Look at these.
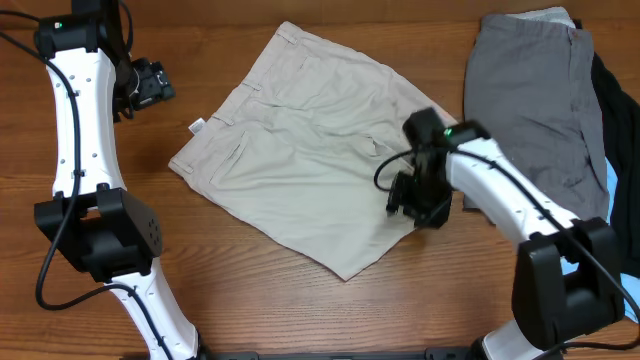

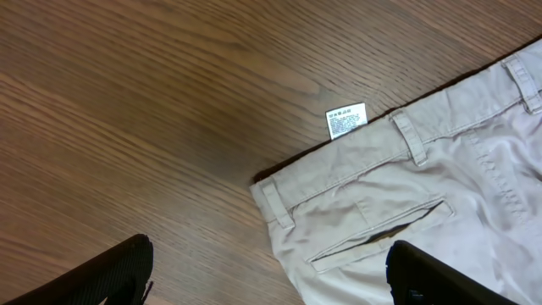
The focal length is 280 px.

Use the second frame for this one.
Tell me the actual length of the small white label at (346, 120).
The true length of the small white label at (346, 120), not its pixel size, is 37 millimetres.
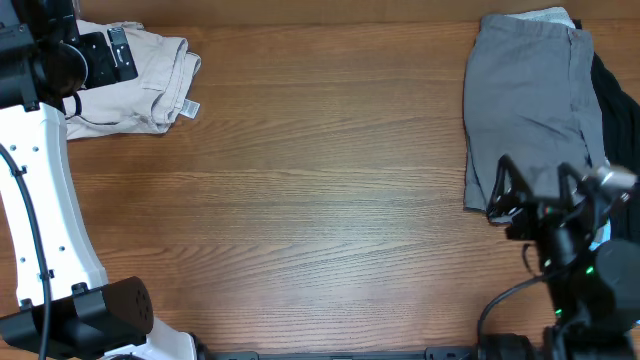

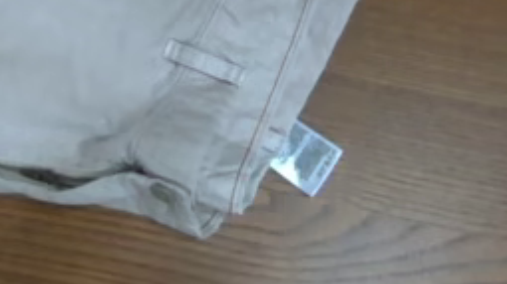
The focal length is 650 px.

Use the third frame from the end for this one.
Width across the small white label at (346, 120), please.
Side to side, the width of the small white label at (346, 120) is about 23 millimetres.
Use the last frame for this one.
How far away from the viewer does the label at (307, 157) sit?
Measured from the camera, the label at (307, 157) is 428 millimetres away.
